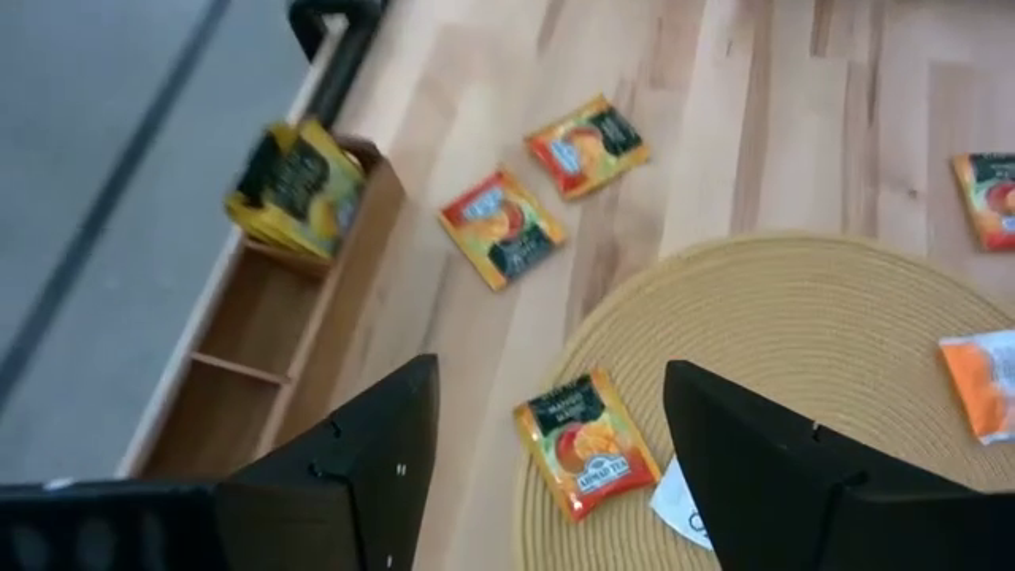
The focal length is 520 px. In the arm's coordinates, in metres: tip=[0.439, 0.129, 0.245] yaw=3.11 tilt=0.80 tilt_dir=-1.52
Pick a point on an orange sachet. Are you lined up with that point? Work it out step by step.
Orange sachet: at (582, 438)
Going straight down, the gripper lands at: (562, 480)
Offset right in the image ≈ 0.013 m
Offset up in the image ≈ 0.024 m
Image right, in the arm's axes = (cos(yaw), sin(yaw)) = (cos(3.11), sin(3.11)) = (-1.000, 0.032)
Image up, in the arm's axes = (-sin(yaw), cos(yaw)) = (-0.032, -1.000)
Move = offset right · image right + offset up · image up = 0.013 · (-1.000, 0.032) + 0.024 · (-0.032, -1.000) = (-0.014, -0.024) m
New position = tip + move = (0.439, 0.129) + (-0.014, -0.024) = (0.425, 0.105) m
Length of the move = √((-0.014)² + (-0.024)²) = 0.028 m
Lined up (within 0.02 m)? 0.028 ≥ 0.02, so no
